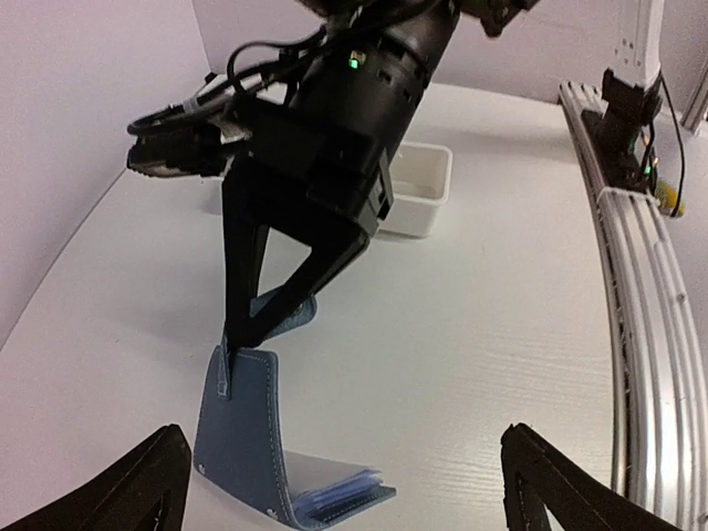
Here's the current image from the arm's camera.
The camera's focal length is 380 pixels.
Operator: tool tip to the card holder at column 241, row 427, distance please
Robot: roughly 0.093 meters
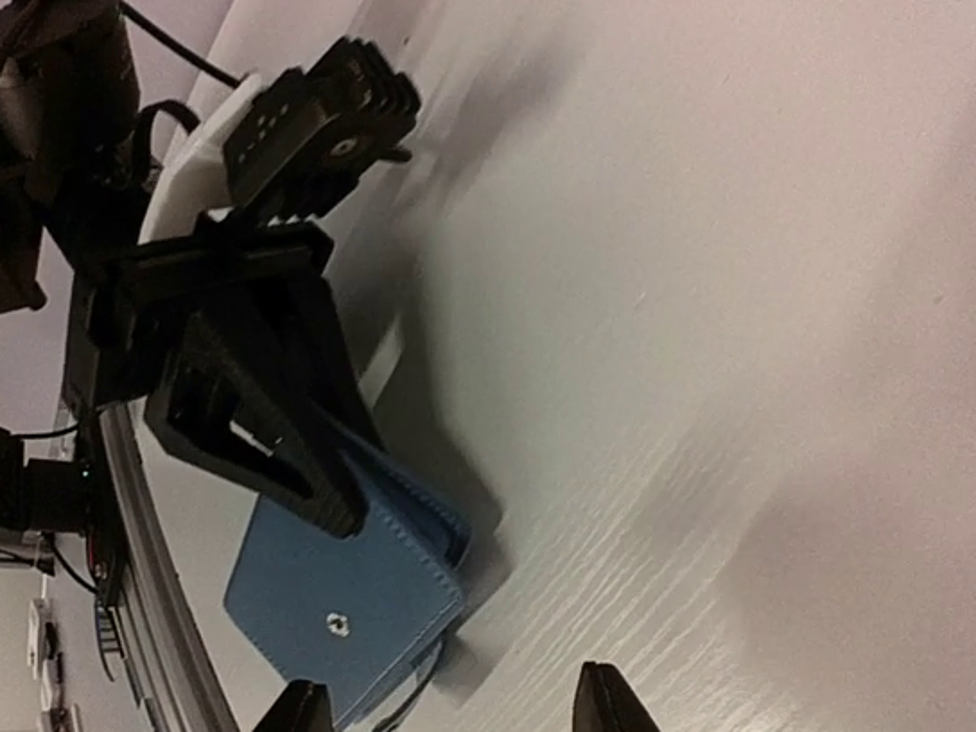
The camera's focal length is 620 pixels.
Operator: tool tip to the card holder at column 348, row 594, distance please
Robot: roughly 0.098 meters
